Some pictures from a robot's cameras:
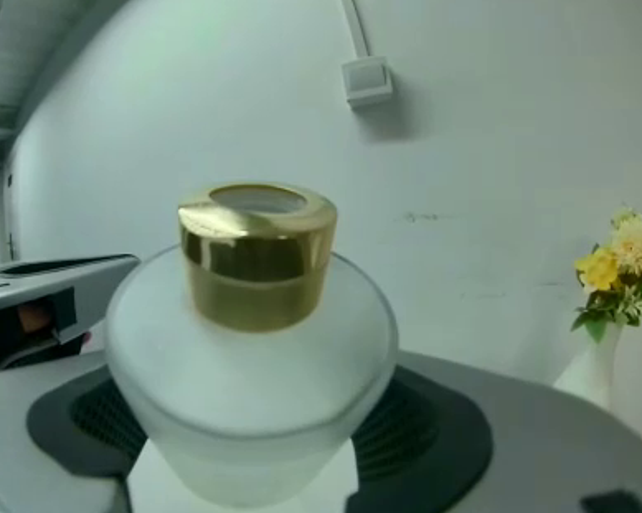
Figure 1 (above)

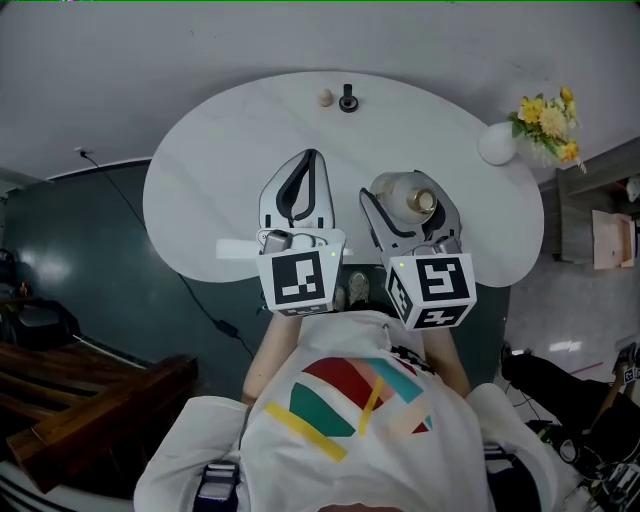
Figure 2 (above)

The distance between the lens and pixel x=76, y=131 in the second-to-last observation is 76.7 cm.
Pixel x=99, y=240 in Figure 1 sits 80.2 cm from the camera.
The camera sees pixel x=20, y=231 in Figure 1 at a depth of 133.0 cm.
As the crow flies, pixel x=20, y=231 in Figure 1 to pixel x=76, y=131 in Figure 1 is 188.1 cm.
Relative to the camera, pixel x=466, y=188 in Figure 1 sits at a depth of 44.2 cm.
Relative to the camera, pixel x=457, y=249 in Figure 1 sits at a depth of 46.6 cm.
